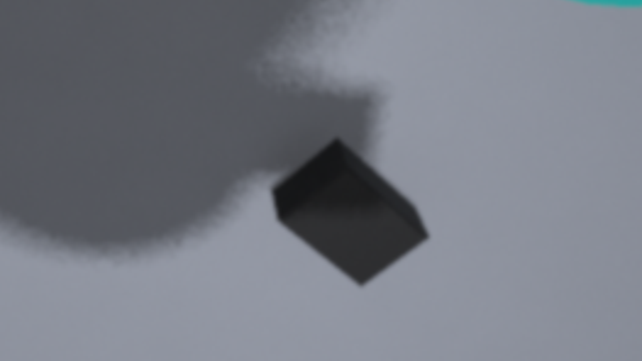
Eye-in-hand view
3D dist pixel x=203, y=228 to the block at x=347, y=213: 3.9 cm
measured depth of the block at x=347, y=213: 19.2 cm
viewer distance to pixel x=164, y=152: 19.0 cm
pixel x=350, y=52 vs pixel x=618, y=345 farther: pixel x=618, y=345
